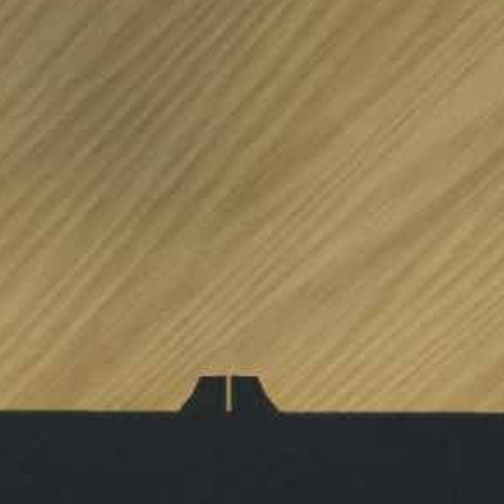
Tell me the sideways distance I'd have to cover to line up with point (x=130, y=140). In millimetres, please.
left: 30
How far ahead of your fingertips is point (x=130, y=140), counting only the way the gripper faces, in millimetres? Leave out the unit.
60
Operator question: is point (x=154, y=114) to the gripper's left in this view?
Yes.
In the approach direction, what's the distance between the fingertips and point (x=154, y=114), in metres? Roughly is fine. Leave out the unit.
0.06
